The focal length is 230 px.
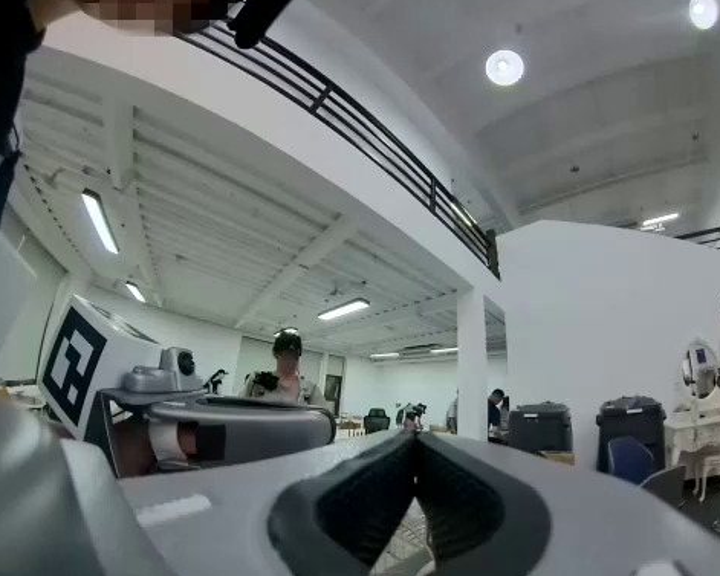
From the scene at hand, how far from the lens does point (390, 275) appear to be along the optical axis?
2854mm

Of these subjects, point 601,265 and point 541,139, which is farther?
point 541,139

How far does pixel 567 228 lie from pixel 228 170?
3824 mm

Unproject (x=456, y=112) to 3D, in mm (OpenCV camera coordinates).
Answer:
(1567, -3295, 3518)

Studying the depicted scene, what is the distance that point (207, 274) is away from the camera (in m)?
3.332

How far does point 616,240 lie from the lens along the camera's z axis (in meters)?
1.737

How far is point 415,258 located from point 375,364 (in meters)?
4.918

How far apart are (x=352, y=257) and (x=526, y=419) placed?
239.2 cm

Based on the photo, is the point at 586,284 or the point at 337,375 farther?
the point at 337,375

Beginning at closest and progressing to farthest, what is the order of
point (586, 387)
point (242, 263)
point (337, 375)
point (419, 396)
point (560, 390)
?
point (586, 387)
point (560, 390)
point (242, 263)
point (419, 396)
point (337, 375)

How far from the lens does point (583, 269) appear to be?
199.5cm

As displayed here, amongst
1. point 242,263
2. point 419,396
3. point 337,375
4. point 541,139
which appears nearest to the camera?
point 242,263

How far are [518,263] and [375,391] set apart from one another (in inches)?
192.03

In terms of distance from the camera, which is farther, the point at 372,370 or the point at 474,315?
the point at 372,370

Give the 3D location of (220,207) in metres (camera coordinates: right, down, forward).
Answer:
(-1.272, -0.742, 2.011)

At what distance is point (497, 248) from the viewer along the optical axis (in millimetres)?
3158

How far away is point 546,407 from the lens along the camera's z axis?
148.1cm

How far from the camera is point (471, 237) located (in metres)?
2.997

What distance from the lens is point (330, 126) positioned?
1721 mm

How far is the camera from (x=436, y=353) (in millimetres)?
5223

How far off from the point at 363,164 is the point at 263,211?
986 millimetres

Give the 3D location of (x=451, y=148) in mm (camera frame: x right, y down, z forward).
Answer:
(1445, -2435, 3493)

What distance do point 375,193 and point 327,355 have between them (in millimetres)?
5208
